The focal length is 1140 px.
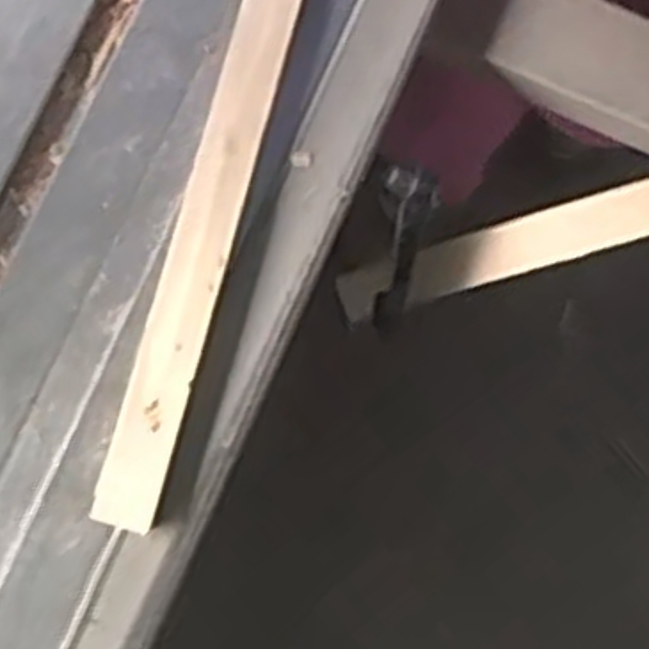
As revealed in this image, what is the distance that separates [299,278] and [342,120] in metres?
0.08

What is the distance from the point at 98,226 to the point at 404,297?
17.1cm

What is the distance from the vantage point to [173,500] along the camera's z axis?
0.55 m

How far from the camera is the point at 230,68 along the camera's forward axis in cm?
55.9

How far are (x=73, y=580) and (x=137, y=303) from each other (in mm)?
132

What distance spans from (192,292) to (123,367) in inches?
1.99

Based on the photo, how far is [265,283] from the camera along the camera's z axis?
56.2 centimetres

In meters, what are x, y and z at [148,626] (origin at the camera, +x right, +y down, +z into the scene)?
(-0.083, 0.139, 0.546)

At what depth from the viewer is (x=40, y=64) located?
555mm

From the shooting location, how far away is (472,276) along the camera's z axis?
629 millimetres

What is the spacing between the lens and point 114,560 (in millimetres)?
548

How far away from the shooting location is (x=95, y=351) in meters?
0.55

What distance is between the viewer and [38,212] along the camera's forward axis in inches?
21.73

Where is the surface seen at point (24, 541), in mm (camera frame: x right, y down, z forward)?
(-141, 101, 539)

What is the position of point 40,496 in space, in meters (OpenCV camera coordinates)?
(-0.135, 0.081, 0.542)

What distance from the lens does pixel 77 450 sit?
1.796ft

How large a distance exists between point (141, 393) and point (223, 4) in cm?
20.1

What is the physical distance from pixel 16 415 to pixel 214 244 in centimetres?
12.6
